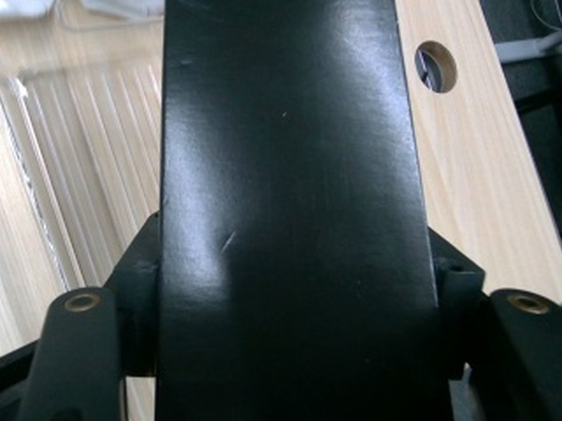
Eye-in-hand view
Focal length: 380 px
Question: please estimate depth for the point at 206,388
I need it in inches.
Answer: 2.7 inches.

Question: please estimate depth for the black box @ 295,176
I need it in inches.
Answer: 3.1 inches.

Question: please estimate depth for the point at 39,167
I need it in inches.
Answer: 8.3 inches.

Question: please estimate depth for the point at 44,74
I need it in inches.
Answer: 8.6 inches.

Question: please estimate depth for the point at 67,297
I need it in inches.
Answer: 2.7 inches.

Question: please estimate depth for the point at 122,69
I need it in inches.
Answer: 9.4 inches.

